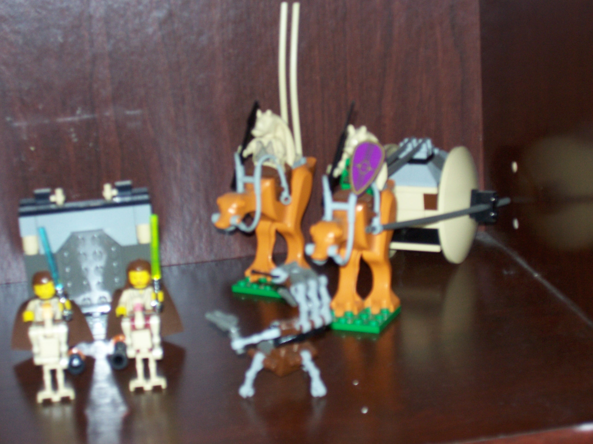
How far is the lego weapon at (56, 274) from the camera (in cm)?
64.7
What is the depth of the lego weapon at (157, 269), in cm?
65.4
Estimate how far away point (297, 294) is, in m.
0.59
